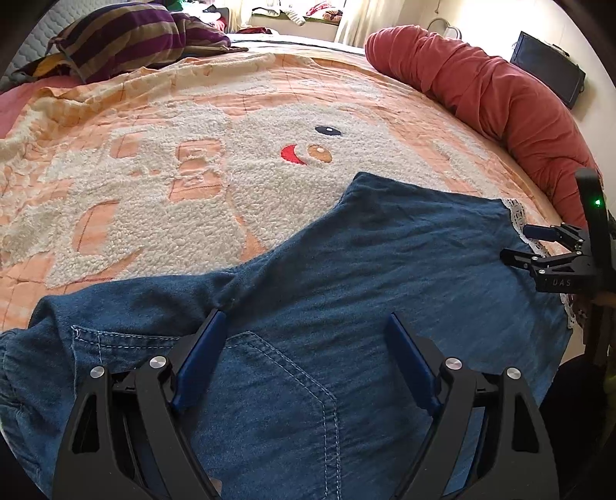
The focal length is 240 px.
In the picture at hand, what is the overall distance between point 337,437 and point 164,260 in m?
0.138

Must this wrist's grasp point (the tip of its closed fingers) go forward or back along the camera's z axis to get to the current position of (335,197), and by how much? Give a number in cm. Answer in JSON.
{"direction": "forward", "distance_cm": 5.5}

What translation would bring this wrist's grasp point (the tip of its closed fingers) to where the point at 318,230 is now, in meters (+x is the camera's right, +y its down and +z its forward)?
(0.008, -0.048, 0.007)

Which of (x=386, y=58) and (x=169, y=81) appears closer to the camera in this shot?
(x=169, y=81)

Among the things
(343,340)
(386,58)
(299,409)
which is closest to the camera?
(299,409)

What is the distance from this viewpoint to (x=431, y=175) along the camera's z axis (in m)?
0.254

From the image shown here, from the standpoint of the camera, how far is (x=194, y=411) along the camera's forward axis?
0.077 metres

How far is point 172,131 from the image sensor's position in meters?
0.217

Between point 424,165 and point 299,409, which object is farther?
point 424,165

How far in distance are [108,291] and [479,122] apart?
83.8cm

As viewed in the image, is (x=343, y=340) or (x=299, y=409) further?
(x=343, y=340)

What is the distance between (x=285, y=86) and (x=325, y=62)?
304mm

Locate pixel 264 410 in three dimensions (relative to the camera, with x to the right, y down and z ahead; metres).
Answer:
(-0.018, 0.068, 0.085)

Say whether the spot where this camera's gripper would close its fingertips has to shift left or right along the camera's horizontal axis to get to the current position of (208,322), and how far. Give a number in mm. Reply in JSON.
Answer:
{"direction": "left", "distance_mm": 42}

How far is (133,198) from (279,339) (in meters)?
0.164

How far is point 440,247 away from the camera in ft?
0.519

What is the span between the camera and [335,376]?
0.100 m

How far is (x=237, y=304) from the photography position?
0.359 feet

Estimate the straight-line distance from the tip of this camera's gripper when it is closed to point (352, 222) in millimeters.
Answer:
64

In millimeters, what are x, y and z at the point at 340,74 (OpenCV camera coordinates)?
(89, -457, 471)

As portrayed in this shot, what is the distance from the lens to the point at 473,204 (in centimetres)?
20.9

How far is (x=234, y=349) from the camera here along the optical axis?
9.8cm

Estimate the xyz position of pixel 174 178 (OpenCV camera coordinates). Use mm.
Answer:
(-113, -65, 174)

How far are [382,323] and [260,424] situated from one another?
8.0cm

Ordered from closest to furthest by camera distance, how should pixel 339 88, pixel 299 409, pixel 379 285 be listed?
1. pixel 299 409
2. pixel 379 285
3. pixel 339 88

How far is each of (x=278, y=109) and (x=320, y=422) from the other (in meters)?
0.338

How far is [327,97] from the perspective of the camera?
1.117 ft
